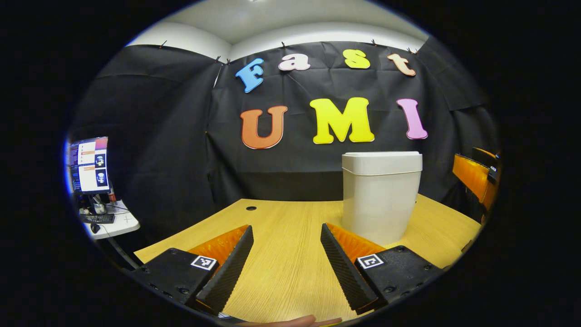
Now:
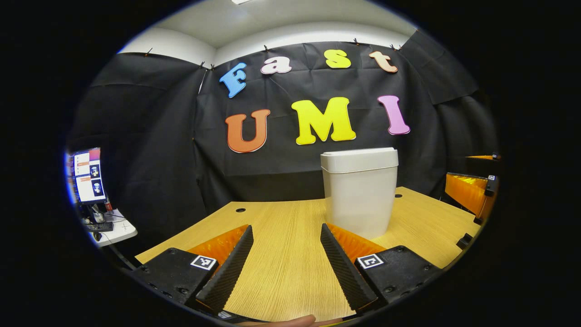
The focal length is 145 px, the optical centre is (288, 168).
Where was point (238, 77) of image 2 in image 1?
[254, 73]
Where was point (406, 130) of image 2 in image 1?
[424, 135]
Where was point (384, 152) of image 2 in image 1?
[409, 156]
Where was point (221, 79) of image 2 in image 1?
[237, 73]
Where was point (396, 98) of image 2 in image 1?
[414, 102]
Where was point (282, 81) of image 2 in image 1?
[300, 78]
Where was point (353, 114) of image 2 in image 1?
[372, 115]
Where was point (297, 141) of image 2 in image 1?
[315, 140]
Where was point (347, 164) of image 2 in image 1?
[372, 166]
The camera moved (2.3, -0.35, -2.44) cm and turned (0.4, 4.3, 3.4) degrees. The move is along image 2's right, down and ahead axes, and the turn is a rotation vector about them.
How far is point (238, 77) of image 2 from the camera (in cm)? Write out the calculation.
Match in image 1: (254, 73)
Lens distortion: too large to triangulate
Estimated depth ≈ 80.9 cm
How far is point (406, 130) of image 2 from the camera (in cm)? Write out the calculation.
Match in image 1: (424, 135)
Lens distortion: too large to triangulate
Estimated depth ≈ 65.7 cm
